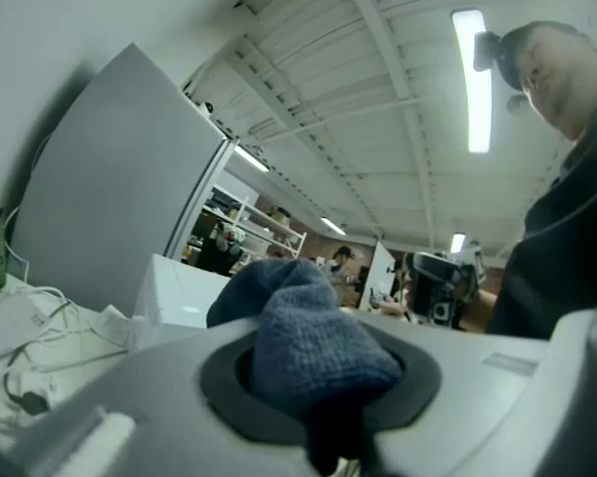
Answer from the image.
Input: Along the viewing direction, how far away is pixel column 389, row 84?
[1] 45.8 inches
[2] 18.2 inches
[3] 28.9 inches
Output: [1]
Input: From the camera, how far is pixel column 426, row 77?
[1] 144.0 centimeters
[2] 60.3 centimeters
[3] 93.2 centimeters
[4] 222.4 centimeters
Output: [3]
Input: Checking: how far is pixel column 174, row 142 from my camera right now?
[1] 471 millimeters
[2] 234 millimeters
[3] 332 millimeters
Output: [1]
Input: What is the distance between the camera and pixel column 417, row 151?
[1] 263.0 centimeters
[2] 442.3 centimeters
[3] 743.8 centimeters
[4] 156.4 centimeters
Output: [4]
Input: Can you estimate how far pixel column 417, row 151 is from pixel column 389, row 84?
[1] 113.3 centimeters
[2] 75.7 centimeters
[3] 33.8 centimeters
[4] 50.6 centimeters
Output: [2]
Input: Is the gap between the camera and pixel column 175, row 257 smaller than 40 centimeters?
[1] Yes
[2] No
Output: [2]
